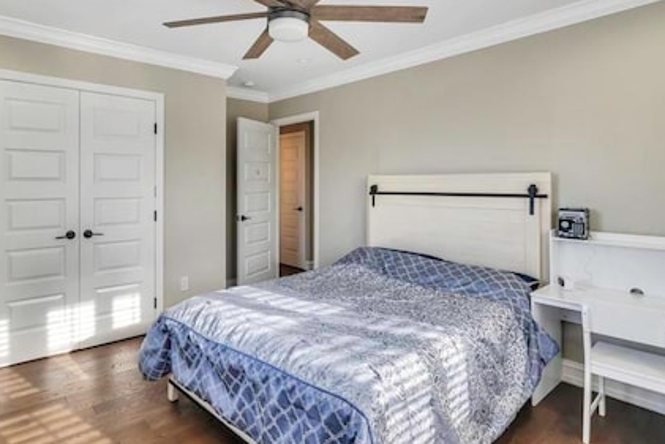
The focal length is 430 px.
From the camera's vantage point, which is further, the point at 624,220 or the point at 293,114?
the point at 293,114

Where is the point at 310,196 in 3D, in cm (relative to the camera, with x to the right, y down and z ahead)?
(-32, -34, 565)

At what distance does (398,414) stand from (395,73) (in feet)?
10.2

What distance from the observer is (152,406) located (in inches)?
103

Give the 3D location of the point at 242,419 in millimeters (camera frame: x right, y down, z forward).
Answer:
(-433, 906, 2070)

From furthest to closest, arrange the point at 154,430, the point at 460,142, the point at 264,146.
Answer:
the point at 264,146, the point at 460,142, the point at 154,430

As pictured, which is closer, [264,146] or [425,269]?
[425,269]

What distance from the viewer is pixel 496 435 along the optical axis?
2400 millimetres

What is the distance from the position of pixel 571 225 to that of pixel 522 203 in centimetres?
38

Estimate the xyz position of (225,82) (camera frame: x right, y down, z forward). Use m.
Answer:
(-1.10, -1.42, 4.19)

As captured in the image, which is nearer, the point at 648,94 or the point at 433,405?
the point at 433,405

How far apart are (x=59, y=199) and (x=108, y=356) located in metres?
1.29

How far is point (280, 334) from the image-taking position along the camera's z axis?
215cm

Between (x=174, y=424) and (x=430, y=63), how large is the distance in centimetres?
332

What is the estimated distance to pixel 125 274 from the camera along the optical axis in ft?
11.8

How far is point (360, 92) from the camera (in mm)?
4327

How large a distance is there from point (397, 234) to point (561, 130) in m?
1.50

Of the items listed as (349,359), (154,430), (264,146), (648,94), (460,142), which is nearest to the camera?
(349,359)

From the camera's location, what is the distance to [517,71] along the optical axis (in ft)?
11.0

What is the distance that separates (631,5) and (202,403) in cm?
346

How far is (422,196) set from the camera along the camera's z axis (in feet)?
12.6

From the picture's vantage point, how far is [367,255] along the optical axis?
12.6 ft

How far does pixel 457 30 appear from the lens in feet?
11.0
